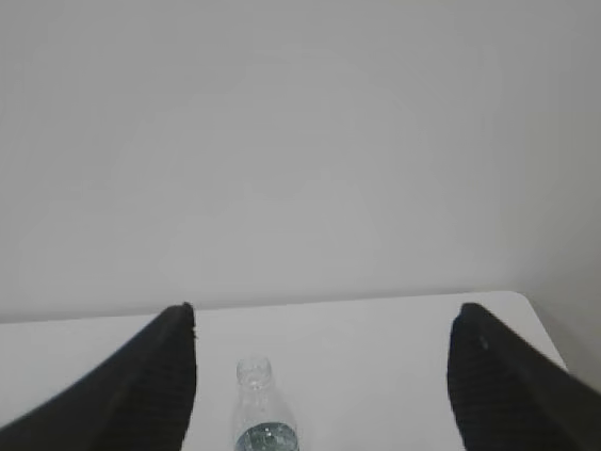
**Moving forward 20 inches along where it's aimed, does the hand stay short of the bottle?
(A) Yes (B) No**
B

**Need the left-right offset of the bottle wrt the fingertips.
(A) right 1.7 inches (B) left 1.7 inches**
B

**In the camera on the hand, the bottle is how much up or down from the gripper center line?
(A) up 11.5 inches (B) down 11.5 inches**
B

